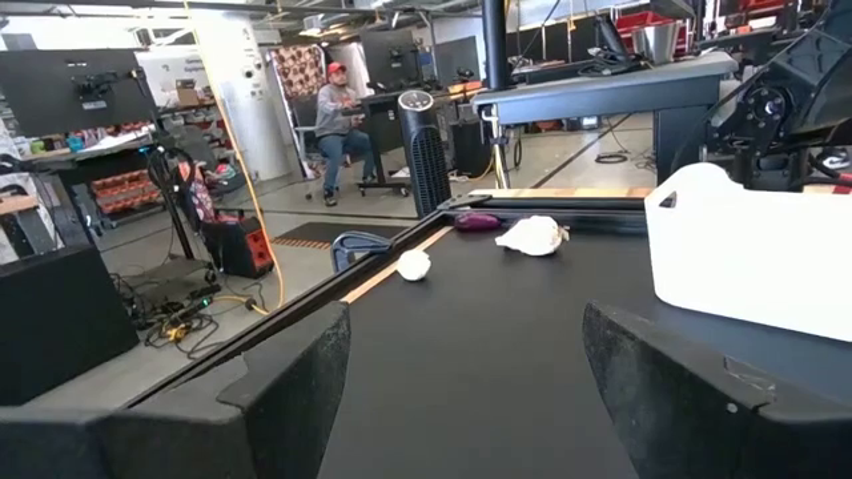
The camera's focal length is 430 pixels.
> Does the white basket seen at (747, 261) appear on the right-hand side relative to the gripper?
yes
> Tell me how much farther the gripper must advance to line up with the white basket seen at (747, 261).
6.8 in
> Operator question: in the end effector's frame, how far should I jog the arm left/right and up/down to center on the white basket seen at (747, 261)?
8.1 in to the right, 2.2 in down
